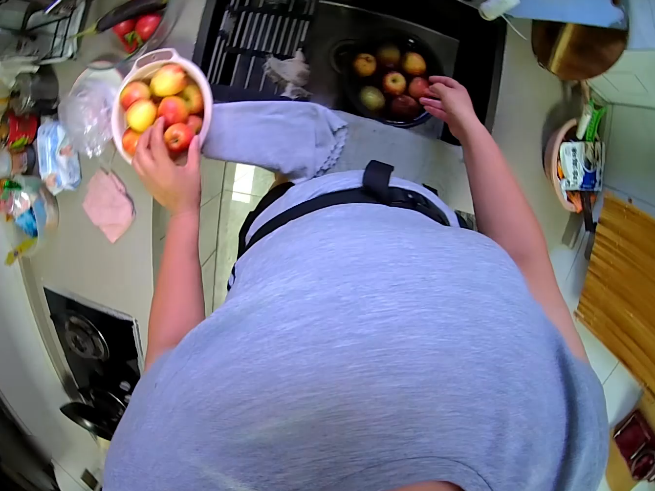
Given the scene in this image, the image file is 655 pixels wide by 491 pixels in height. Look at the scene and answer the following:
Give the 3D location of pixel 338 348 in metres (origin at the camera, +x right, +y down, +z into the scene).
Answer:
(0.007, 0.060, 0.169)

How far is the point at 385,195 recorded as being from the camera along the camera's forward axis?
31.7cm

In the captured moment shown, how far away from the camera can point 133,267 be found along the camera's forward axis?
0.67 meters

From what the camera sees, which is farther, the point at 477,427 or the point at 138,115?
the point at 138,115

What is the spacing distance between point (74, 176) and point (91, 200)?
0.08m

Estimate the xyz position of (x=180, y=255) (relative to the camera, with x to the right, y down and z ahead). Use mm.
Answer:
(-219, 17, 413)

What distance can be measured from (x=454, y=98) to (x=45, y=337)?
4.795ft

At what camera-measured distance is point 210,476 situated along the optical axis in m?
0.12

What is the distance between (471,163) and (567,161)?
35.5cm

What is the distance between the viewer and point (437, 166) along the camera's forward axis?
0.60m

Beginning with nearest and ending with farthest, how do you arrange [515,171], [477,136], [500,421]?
[500,421] < [477,136] < [515,171]

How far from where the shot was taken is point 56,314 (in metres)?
0.73

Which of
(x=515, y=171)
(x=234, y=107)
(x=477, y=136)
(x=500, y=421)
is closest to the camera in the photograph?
(x=500, y=421)

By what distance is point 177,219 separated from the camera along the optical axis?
41.8 centimetres

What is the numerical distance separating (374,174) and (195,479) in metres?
0.33

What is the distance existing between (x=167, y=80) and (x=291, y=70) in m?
0.24

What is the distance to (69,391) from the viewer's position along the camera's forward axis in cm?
86.4

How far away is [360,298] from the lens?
0.611ft

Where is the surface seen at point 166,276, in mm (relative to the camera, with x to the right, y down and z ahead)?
(-238, 48, 400)

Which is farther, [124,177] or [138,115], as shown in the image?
[124,177]

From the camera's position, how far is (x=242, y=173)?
2.16 meters

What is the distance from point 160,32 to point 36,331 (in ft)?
3.75

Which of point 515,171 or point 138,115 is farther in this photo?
point 515,171
